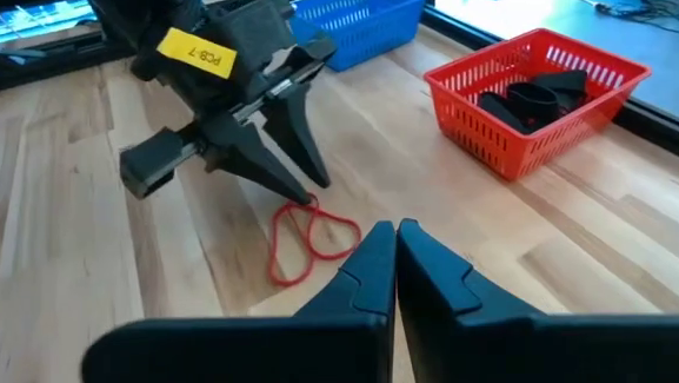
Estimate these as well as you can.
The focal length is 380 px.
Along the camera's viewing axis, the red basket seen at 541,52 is 0.371 metres out.
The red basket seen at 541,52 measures 0.162 metres across.
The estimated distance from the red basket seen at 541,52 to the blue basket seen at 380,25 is 0.178 metres.
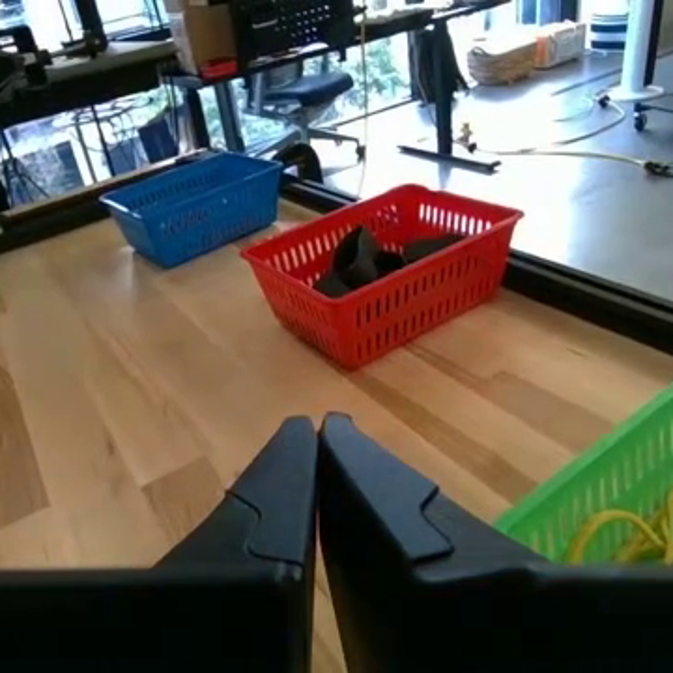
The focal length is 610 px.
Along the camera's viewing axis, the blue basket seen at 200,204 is 0.535 metres out.
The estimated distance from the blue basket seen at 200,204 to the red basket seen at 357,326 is 0.244 metres.
